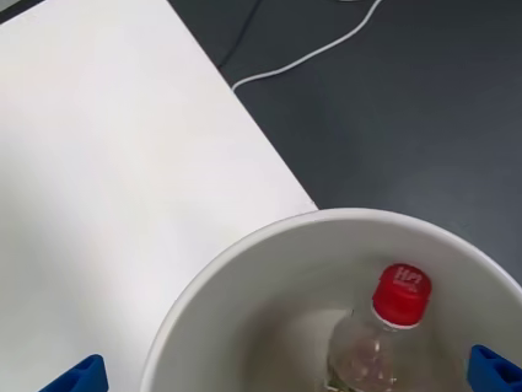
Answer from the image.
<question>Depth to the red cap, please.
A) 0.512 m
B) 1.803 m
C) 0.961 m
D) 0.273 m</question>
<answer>D)</answer>
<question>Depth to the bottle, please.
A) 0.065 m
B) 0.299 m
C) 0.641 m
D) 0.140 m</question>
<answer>B)</answer>
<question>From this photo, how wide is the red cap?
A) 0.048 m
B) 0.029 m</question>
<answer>B)</answer>
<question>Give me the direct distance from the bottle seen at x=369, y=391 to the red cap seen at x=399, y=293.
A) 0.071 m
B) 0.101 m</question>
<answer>A)</answer>
